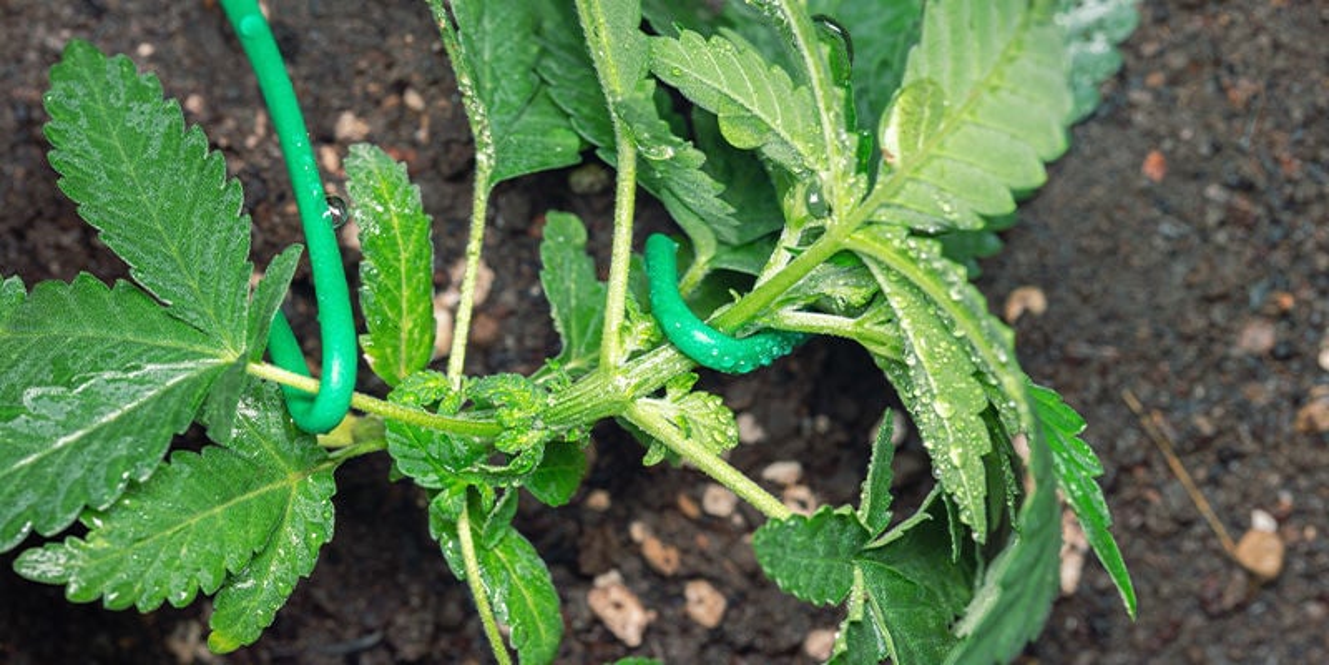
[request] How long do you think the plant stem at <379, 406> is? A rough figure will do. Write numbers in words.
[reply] Three centimetres
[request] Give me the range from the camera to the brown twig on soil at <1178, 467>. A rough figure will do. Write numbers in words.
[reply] Twenty-eight centimetres
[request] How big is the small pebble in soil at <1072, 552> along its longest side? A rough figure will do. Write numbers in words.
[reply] One centimetre
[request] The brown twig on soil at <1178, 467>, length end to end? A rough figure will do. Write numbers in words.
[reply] Three centimetres
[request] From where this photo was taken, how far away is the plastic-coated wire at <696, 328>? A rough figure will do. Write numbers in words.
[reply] Twenty-one centimetres
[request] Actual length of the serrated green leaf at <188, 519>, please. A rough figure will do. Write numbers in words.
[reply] Three centimetres
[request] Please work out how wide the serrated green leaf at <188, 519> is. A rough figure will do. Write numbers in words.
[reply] Two centimetres
